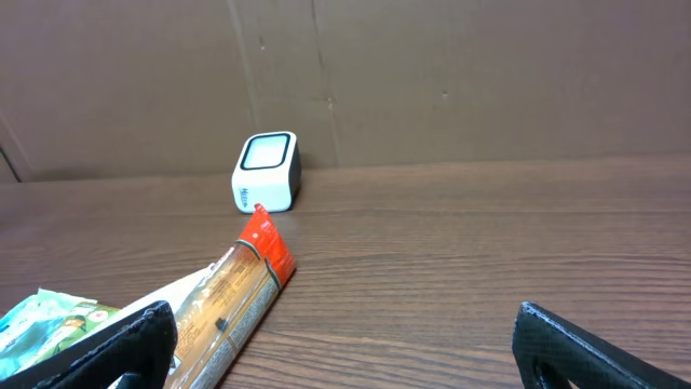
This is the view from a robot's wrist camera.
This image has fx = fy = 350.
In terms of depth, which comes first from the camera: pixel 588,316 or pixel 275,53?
Pixel 588,316.
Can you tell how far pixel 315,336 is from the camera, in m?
About 0.316 m.
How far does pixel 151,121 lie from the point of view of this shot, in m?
About 0.718 m.
